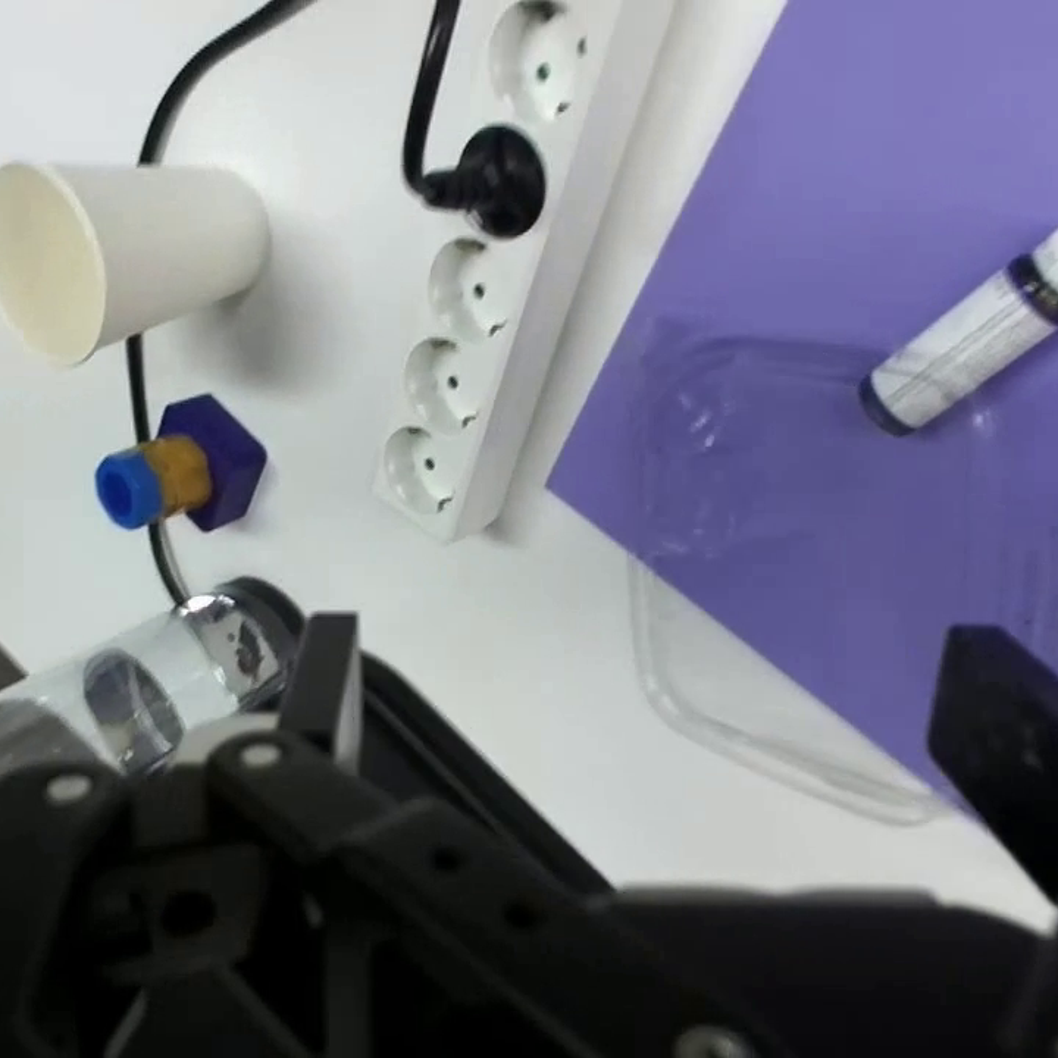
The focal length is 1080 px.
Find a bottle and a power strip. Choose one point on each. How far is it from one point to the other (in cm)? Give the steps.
Bottle: pixel (1057, 276), depth ≈ 31.4 cm
Power strip: pixel (554, 60), depth ≈ 38.4 cm
Difference across the image ≈ 16.8 cm
Depth difference = 38.4 − 31.4 = 7.0 cm
Total distance = √(difference across the image² + depth difference²) = √(16.8² + 7.0²) = 18.2 cm
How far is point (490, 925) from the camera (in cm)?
8.3
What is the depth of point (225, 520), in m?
0.61
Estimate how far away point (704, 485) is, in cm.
43.1
